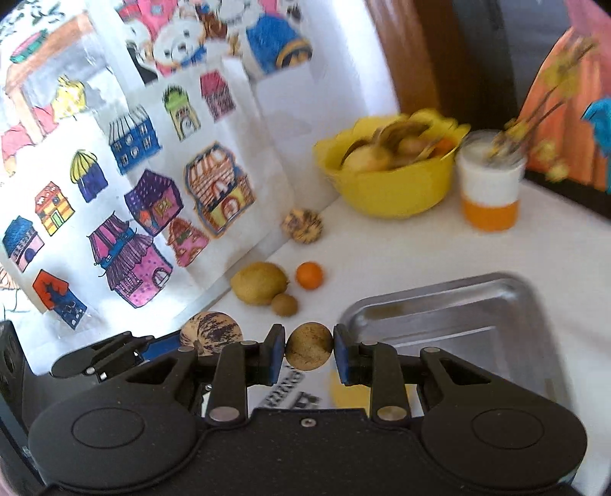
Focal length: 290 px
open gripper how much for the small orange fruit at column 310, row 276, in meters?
0.033 m
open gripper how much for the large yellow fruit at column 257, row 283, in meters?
0.060 m
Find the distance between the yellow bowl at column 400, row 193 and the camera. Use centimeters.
32.5 cm
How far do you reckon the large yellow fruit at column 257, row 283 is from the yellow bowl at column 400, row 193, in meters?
0.199 m
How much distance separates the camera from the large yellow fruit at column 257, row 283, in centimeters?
32.3 cm
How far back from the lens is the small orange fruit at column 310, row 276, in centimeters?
33.5 cm
